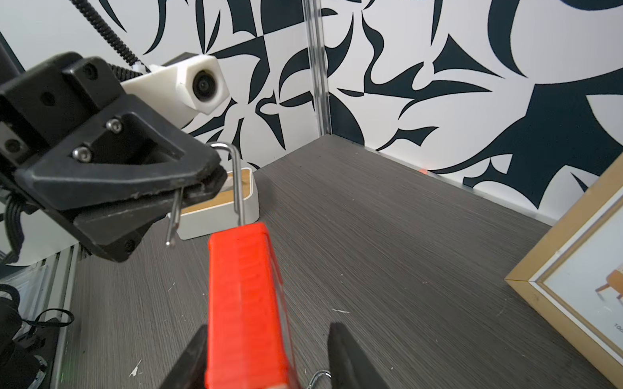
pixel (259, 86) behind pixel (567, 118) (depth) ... 11 in
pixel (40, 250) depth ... 21 in
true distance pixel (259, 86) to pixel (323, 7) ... 10 in
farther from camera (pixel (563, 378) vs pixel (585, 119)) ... pixel (585, 119)
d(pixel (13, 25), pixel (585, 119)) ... 35 in
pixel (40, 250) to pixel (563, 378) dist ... 35 in
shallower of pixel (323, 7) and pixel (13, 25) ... pixel (13, 25)
